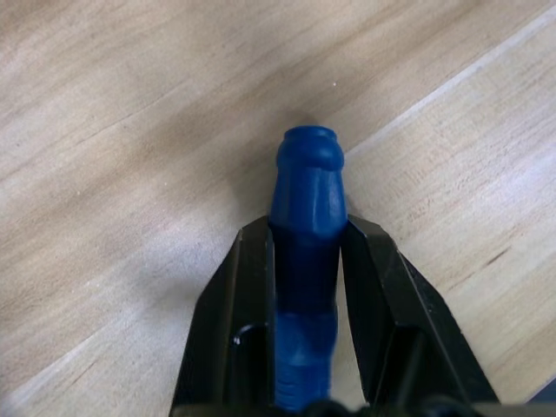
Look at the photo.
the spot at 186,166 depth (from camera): 11 cm
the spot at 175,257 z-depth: 11 cm
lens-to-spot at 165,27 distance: 11 cm
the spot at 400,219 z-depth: 12 cm
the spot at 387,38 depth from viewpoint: 11 cm
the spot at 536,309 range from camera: 12 cm
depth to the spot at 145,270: 11 cm
